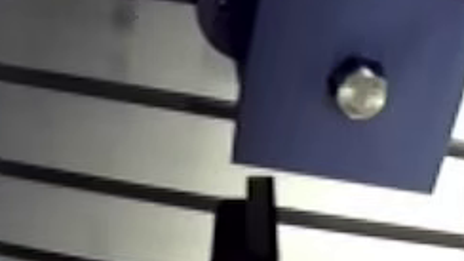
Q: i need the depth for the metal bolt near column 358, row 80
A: roughly 9.1in
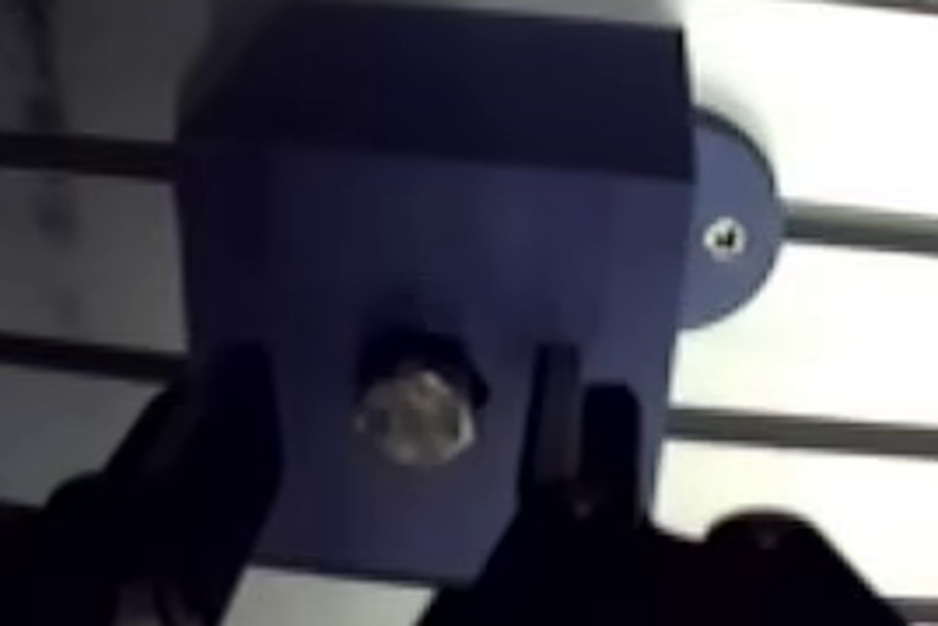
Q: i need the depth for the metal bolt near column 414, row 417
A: roughly 7.4in
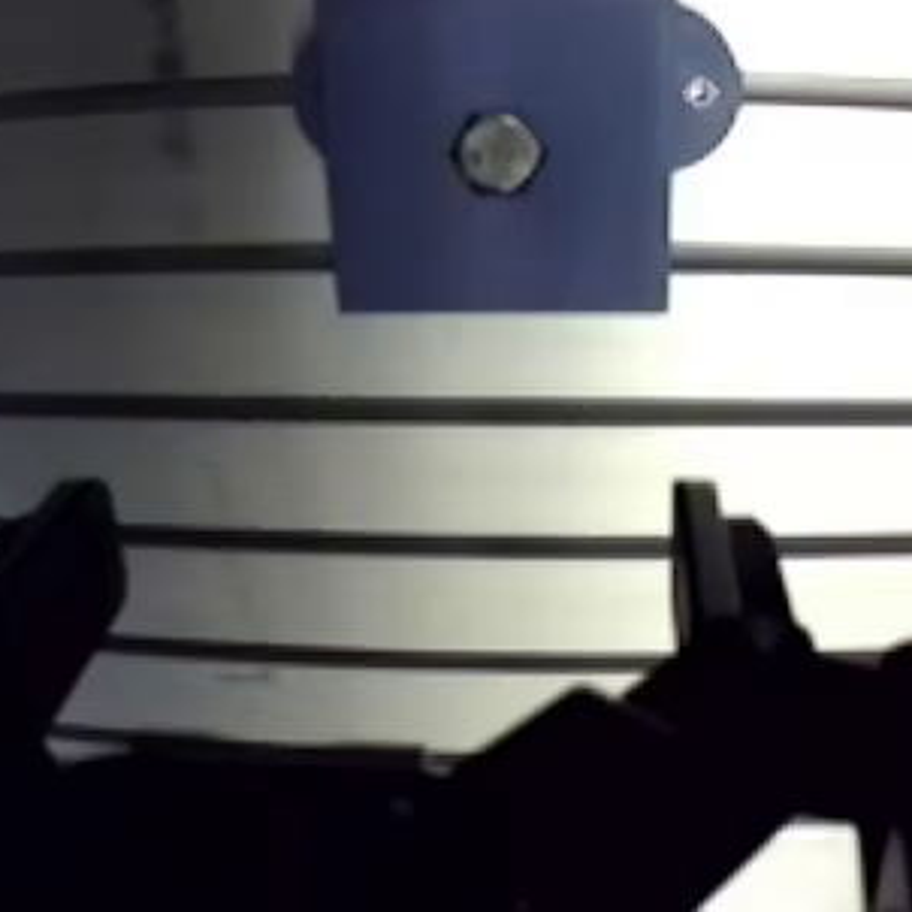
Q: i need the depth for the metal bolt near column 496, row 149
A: roughly 9.5in
